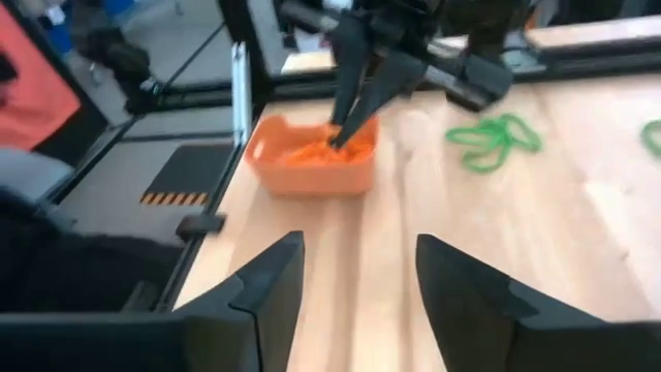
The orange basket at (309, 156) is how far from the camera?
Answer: 16.6 inches
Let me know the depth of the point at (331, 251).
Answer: 13.7 inches
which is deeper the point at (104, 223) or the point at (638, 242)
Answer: the point at (104, 223)
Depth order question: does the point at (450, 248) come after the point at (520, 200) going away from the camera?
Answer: no
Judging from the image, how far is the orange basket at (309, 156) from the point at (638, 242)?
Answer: 13.4 inches
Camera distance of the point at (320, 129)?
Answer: 17.4 inches
